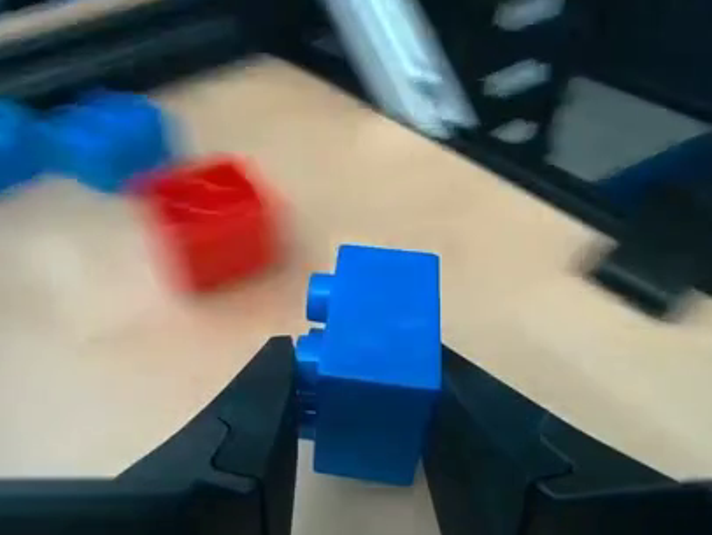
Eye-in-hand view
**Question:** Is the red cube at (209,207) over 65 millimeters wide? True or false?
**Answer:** False.

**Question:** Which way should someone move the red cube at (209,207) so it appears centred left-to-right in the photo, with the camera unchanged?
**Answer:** Right.

